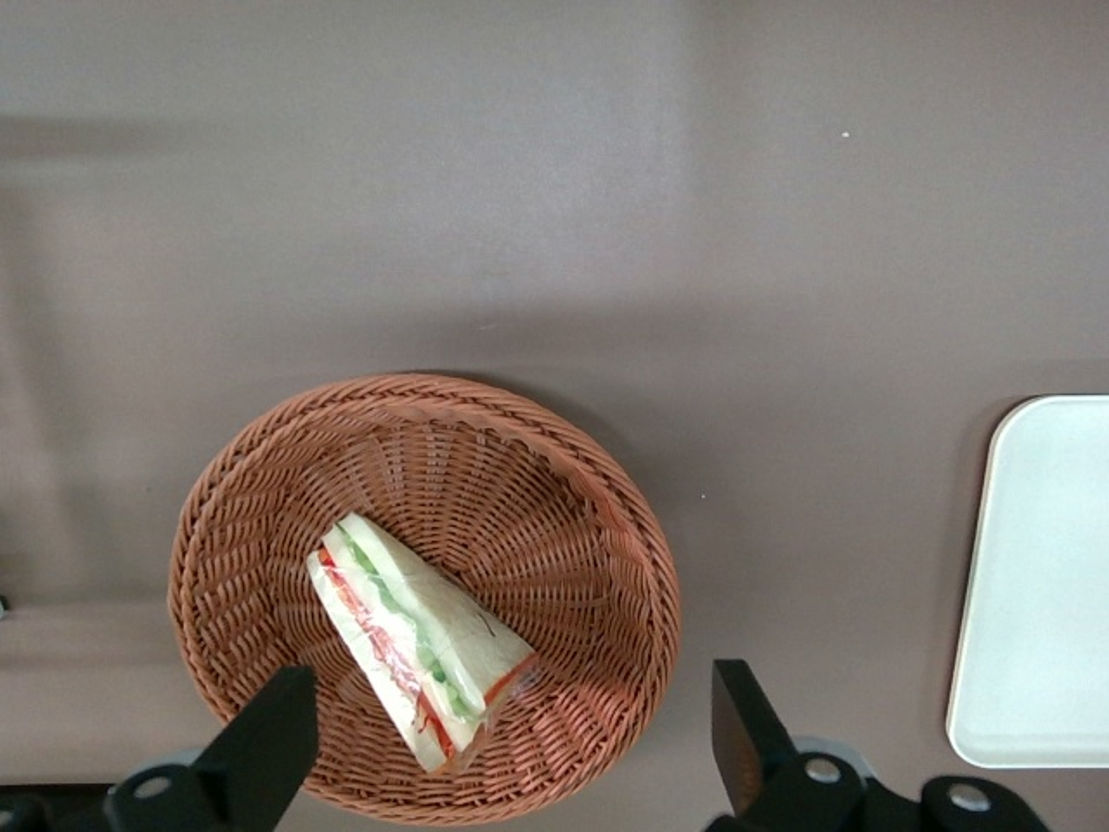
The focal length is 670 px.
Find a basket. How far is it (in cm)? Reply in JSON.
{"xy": [572, 522], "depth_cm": 41.8}
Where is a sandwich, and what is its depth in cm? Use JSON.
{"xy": [418, 640], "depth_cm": 35.1}
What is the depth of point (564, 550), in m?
0.422
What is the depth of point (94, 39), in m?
0.365
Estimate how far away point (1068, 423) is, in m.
0.407
